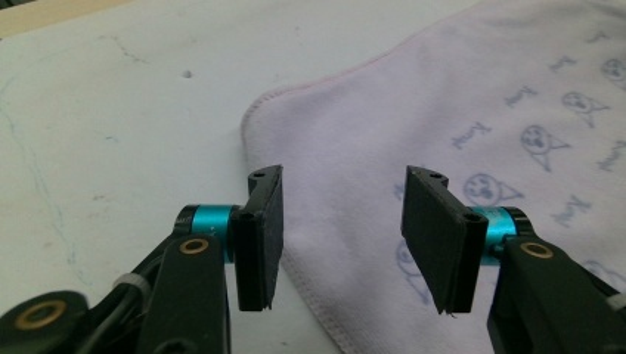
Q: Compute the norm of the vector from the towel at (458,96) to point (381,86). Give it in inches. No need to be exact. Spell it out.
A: Two inches.
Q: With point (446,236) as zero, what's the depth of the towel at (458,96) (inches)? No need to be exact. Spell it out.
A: Five inches.
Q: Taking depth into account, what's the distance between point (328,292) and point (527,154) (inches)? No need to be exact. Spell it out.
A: Five inches.
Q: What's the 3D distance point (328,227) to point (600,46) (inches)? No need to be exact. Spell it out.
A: Eleven inches.
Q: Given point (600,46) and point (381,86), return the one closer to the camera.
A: Point (381,86).
